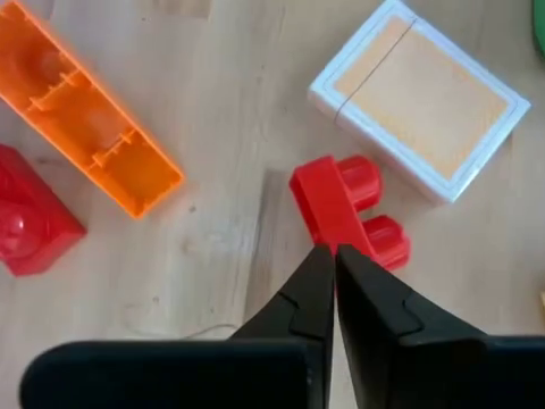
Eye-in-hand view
<question>Guess how far the point at 470,240 is from the lens. [cm] Leave out the unit.</question>
<answer>18.5</answer>
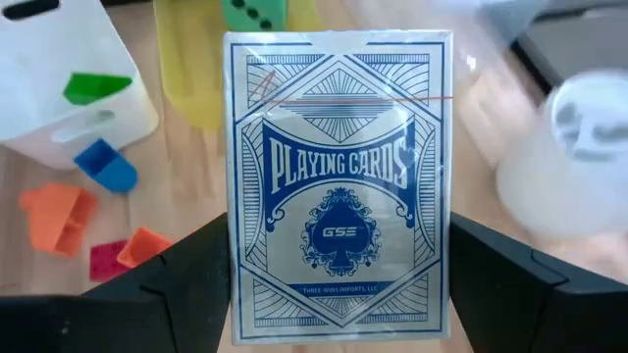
<question>Guess how far the point at 611,27 is from the lens. [cm] Leave out the unit.</question>
<answer>186.0</answer>
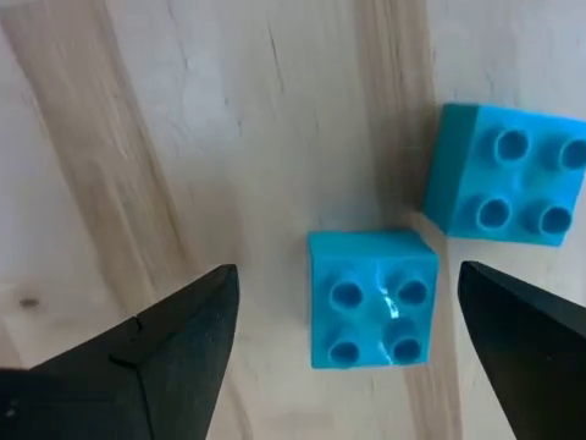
<question>Guess how far the point at 541,27 is from the lens. [cm] Leave out the unit.</question>
<answer>9.9</answer>
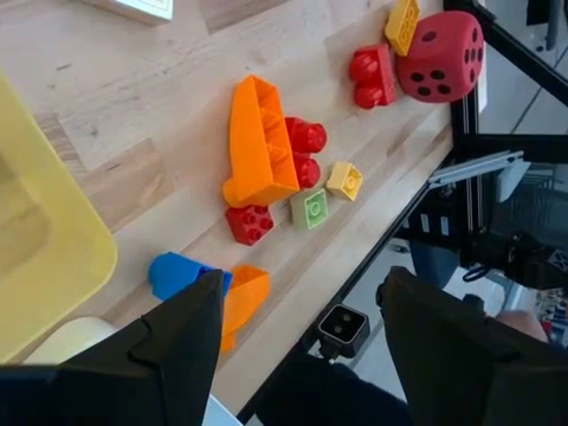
<question>Guess how far the point at 191,270 is from the lens. [cm] Leave out the unit.</question>
<answer>24.2</answer>
